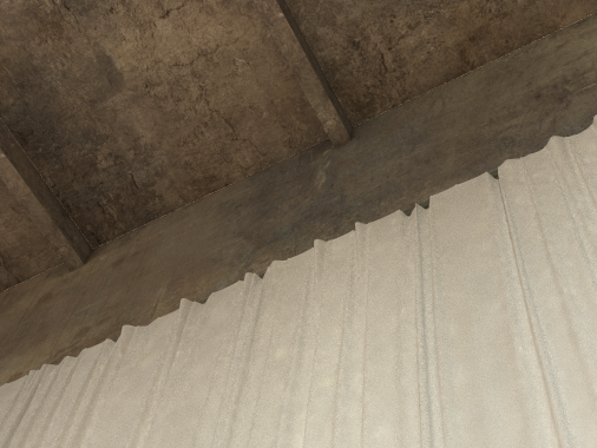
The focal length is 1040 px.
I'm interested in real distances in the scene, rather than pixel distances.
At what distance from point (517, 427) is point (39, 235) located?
7710 millimetres

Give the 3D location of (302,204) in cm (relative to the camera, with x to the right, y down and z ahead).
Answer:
(4, -17, 958)

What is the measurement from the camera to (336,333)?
266 inches

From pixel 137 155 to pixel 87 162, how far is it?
53 centimetres

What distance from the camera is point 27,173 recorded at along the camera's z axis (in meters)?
11.0

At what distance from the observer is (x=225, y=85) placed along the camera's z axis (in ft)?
35.1

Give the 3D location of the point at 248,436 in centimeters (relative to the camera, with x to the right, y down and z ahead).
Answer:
(-30, 128, 622)

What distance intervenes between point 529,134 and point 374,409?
3.48m

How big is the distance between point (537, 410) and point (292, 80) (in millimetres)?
6210

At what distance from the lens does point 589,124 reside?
7.95 m

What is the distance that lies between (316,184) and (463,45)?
2.06 meters

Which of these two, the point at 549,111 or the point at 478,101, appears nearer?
the point at 549,111

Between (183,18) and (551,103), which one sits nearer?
(551,103)

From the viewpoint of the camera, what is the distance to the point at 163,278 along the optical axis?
974 centimetres

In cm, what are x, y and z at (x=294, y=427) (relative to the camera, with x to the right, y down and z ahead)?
(-3, 120, 606)

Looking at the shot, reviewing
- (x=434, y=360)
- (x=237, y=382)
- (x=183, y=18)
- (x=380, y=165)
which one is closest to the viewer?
(x=434, y=360)

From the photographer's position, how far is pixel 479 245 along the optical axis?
6823mm

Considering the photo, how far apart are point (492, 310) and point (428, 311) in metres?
0.54

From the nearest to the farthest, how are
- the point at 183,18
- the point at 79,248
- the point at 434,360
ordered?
1. the point at 434,360
2. the point at 183,18
3. the point at 79,248

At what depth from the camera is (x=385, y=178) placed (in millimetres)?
9108

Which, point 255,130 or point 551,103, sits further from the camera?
point 255,130

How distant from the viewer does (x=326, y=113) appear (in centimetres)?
1032

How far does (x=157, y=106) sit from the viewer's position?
1084 centimetres
